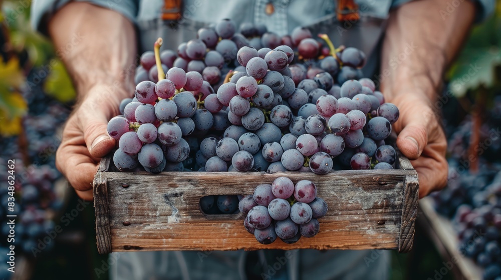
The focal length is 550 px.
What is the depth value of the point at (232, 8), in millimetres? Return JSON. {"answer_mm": 708}
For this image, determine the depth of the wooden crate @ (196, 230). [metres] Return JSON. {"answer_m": 0.516}
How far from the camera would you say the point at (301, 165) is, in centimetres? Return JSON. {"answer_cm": 49.9}
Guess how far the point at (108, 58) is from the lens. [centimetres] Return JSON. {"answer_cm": 74.4}
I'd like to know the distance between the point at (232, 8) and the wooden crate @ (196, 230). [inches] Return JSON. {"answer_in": 12.6}
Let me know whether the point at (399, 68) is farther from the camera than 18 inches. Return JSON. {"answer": true}
